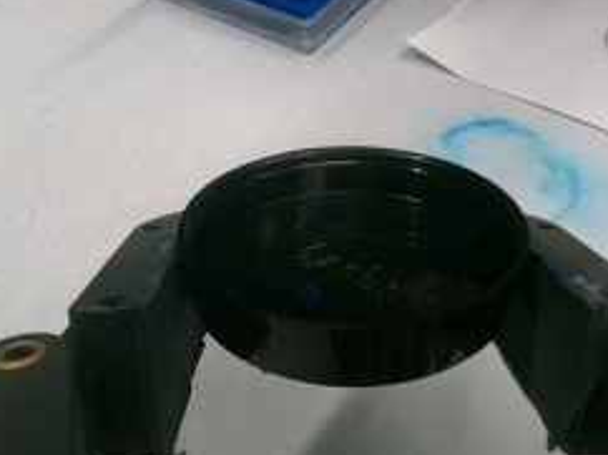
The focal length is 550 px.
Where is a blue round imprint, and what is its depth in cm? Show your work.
Location: (488, 144)
Endpoints: (462, 124), (577, 205)
Span in pixels = sqrt((577 - 462)^2 + (205 - 124)^2) = 141 px
Real span: about 4.6 cm
Distance = focal length * real span / span in pixels = 550 * 4.6 / 141 = 17.9 cm
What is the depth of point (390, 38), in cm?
21.2
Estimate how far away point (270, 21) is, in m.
0.213
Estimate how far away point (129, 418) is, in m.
0.072
